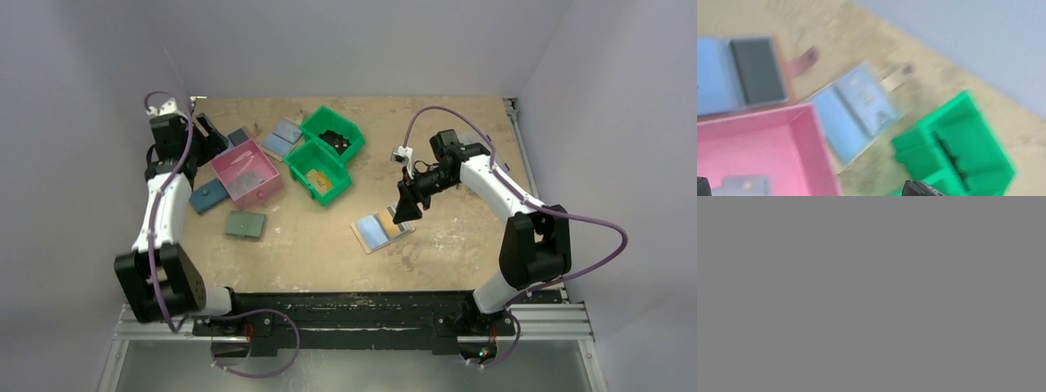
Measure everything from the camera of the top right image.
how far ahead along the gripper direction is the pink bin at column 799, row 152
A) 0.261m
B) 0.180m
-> B
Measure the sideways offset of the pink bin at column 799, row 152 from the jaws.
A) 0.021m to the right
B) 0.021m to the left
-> B
